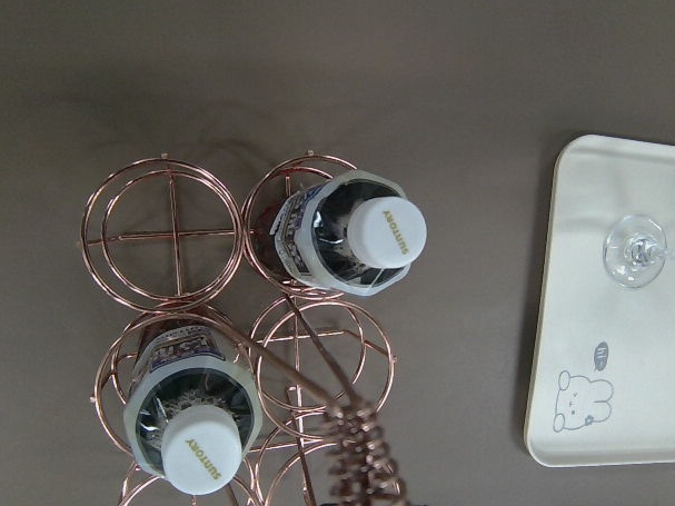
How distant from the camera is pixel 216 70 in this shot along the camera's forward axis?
0.40 m

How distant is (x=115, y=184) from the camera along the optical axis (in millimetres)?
386

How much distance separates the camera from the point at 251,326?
1.366ft

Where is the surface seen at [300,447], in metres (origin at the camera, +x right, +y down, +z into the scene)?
(-0.030, 0.161, 0.425)

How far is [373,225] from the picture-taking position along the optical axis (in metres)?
0.21

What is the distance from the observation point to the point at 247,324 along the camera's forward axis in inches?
16.40

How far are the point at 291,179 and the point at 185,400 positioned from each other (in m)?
0.23

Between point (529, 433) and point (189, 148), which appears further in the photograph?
point (529, 433)

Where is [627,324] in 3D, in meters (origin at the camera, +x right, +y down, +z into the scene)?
(0.280, 0.069, 0.496)

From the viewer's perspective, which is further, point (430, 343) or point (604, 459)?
point (604, 459)

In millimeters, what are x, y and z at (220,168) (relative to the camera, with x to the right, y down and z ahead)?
(-90, -65, 402)

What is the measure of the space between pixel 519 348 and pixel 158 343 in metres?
0.33

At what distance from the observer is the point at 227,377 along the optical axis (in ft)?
0.79

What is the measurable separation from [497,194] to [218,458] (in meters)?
0.34

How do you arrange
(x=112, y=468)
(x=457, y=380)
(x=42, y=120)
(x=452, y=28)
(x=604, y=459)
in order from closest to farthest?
1. (x=42, y=120)
2. (x=112, y=468)
3. (x=452, y=28)
4. (x=457, y=380)
5. (x=604, y=459)

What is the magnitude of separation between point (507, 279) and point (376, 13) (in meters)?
0.25

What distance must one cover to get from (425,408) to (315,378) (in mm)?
105

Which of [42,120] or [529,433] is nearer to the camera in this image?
[42,120]

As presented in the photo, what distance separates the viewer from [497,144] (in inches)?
17.75

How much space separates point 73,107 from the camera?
1.232 feet

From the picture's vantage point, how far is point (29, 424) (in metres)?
0.39

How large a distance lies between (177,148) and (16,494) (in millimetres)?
289

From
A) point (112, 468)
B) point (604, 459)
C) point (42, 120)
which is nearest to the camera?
point (42, 120)
